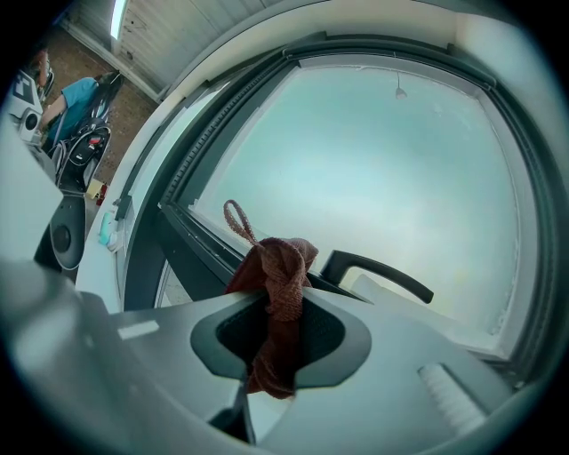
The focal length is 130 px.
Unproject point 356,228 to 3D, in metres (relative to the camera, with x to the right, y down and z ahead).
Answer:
(0.103, 0.009, 0.179)

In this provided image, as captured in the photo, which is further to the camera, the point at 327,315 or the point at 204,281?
the point at 204,281

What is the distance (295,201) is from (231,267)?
0.14 m

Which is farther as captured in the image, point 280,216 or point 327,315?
point 280,216

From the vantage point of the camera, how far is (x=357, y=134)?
0.718 feet

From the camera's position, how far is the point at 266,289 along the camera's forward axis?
3.59 inches

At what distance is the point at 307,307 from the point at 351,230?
0.14m

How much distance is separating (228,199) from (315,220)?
0.21 metres

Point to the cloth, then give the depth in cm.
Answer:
[281, 261], 9.3 cm

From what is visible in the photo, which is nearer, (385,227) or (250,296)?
(250,296)

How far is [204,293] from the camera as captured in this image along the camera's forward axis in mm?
163

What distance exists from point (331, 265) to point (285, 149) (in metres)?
0.25

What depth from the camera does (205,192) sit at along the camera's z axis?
1.121 ft

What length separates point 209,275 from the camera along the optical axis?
0.551 feet

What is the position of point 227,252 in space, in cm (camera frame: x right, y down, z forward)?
(-7.8, 4.1, 17.3)

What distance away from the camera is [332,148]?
23.1 centimetres

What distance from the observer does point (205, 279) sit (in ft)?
0.55

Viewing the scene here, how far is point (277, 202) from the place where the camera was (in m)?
0.24
